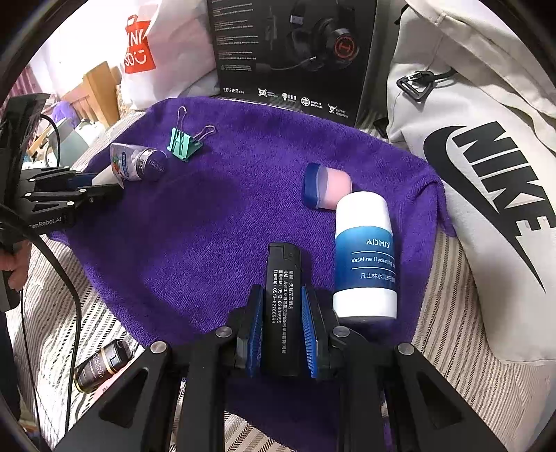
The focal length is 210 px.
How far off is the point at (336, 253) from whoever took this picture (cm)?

11.8 cm

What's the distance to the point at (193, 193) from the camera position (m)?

0.171 m

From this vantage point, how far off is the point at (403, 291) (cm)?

10.1 cm

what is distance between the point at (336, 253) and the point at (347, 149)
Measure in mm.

100 mm

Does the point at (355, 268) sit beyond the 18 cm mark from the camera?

nope

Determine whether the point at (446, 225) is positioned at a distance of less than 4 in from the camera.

nope

